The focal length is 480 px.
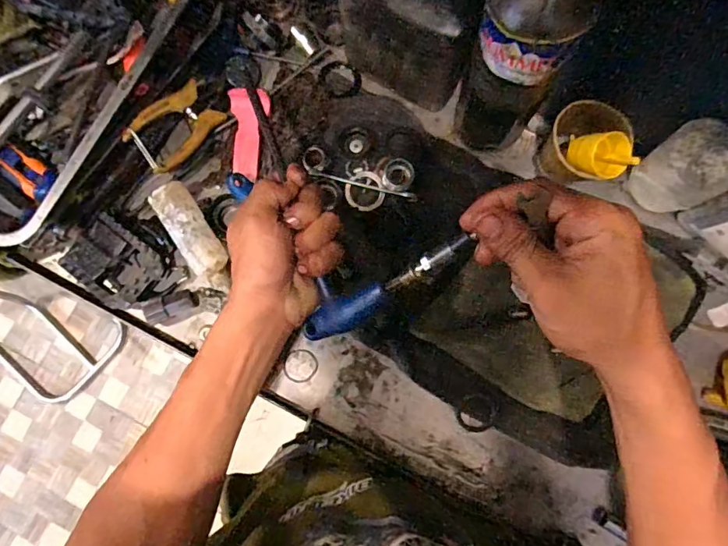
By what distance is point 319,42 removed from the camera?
1.850 feet

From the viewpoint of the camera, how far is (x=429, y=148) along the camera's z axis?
1.778ft

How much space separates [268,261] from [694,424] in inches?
11.04

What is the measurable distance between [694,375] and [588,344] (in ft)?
1.124

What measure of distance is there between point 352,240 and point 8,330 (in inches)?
54.19

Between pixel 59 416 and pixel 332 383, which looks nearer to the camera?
pixel 332 383

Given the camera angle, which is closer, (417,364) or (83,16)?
(83,16)

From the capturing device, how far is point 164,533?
0.328 m

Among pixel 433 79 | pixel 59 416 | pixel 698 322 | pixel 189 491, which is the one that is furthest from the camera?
pixel 59 416

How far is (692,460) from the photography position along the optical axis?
10.24 inches

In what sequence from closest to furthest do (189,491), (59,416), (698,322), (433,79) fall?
(189,491) < (433,79) < (698,322) < (59,416)

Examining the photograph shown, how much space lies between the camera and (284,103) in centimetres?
54.2

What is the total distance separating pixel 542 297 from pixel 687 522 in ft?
0.506

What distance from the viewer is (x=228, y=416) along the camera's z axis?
0.357 meters

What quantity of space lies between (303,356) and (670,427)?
0.343 metres

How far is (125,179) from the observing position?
522mm

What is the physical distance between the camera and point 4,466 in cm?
132.2

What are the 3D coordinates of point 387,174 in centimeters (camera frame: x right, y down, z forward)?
(2.7, -11.2, 54.3)

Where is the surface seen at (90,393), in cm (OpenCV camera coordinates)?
(-78.2, 34.5, 137.2)

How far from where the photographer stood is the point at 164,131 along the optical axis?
1.776 feet

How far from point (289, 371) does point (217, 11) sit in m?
0.411

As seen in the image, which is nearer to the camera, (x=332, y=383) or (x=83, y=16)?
(x=83, y=16)

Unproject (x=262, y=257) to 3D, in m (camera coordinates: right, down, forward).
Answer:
(-0.074, -0.011, 0.350)
